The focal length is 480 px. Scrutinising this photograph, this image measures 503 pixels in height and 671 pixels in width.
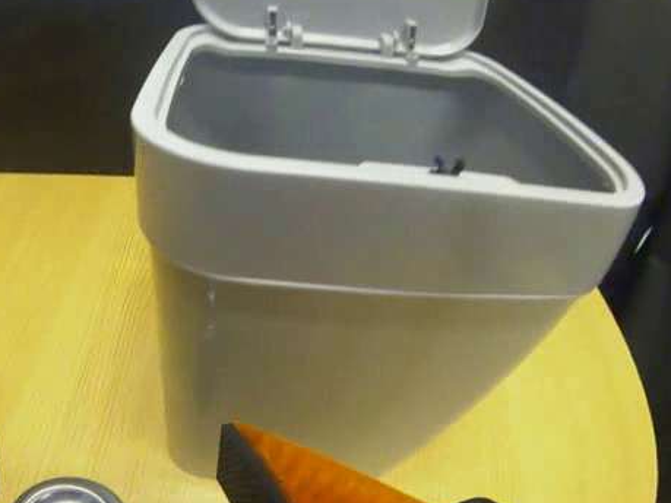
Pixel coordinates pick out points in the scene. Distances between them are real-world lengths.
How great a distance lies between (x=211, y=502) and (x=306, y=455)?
0.639 ft

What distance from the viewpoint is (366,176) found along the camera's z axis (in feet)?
0.486

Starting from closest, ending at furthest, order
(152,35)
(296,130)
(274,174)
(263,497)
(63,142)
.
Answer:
(263,497)
(274,174)
(296,130)
(152,35)
(63,142)

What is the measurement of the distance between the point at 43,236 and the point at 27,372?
211mm

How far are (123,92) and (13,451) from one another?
17.89 inches

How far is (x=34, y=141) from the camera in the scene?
0.505 m

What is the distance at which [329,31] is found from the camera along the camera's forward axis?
0.281m

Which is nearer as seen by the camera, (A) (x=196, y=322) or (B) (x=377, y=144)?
(A) (x=196, y=322)

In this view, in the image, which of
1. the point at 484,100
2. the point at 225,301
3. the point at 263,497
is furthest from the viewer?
the point at 484,100

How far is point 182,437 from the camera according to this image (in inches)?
9.93

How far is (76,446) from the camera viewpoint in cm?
26.9

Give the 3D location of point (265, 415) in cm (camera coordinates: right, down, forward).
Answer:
(-3.1, 9.8, 23.8)

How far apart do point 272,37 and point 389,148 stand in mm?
125

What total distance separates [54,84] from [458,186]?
1.685 ft

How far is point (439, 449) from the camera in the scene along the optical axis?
1.194 ft

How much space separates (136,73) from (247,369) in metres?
0.437

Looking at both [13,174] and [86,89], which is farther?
[13,174]

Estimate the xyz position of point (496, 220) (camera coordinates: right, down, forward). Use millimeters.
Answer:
(62, -12, 169)

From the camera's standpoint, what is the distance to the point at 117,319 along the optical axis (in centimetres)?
37.3

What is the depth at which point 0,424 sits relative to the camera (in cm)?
25.9

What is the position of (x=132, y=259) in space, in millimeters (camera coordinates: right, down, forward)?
(-202, 10, 439)

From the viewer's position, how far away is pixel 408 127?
0.334 m

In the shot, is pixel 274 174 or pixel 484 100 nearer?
pixel 274 174
